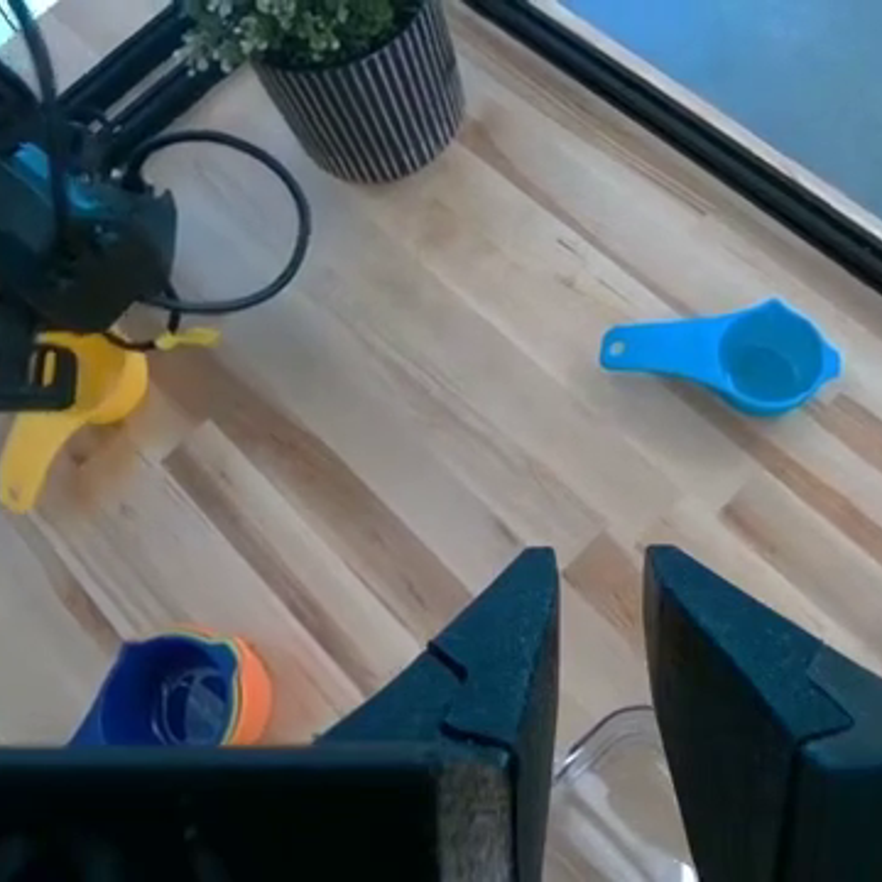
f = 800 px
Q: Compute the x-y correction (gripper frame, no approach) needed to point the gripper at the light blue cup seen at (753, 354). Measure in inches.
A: right 4.9, down 2.5
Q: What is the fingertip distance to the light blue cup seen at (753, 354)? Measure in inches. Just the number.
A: 16.0
